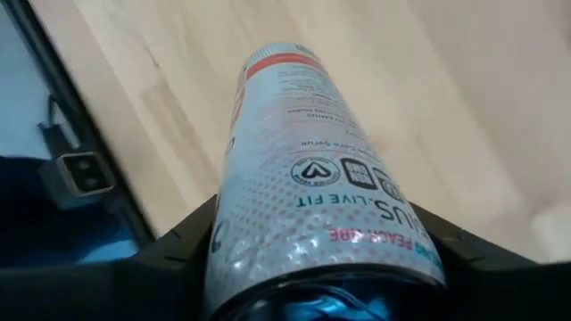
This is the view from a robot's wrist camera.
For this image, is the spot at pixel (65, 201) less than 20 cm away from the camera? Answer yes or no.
no
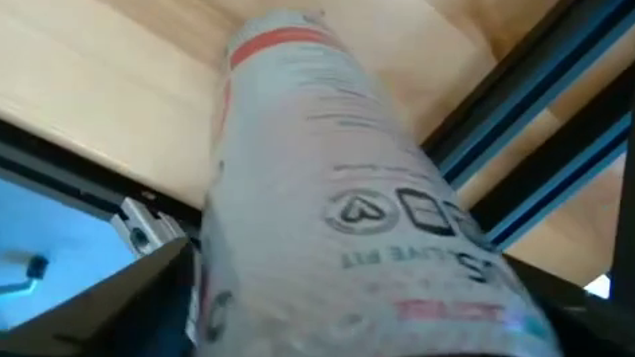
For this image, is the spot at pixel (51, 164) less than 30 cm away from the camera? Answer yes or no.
yes
